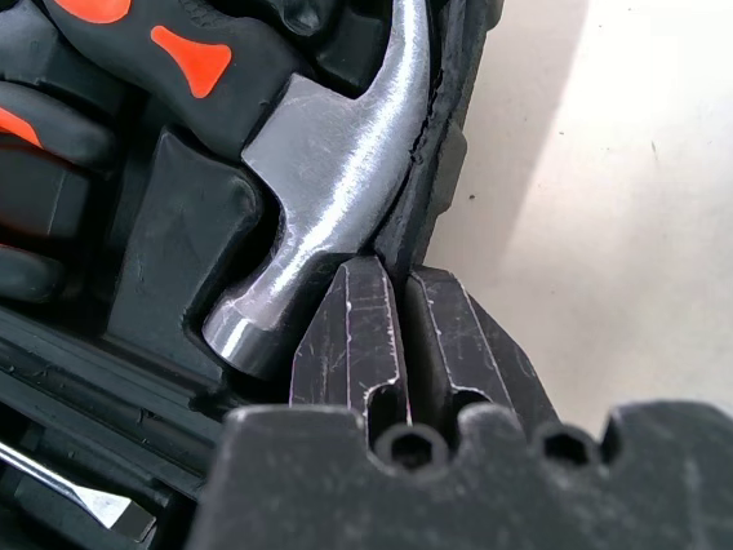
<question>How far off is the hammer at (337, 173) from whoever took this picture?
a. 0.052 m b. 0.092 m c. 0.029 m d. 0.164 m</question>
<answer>b</answer>
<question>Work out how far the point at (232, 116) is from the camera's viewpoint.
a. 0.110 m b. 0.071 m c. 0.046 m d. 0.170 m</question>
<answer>a</answer>
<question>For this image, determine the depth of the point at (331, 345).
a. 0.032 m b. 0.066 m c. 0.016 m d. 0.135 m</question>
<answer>b</answer>
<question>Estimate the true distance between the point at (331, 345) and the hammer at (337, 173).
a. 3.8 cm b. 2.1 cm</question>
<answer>a</answer>
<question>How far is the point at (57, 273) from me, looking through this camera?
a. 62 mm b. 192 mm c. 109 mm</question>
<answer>c</answer>
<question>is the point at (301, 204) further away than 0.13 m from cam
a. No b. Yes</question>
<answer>a</answer>
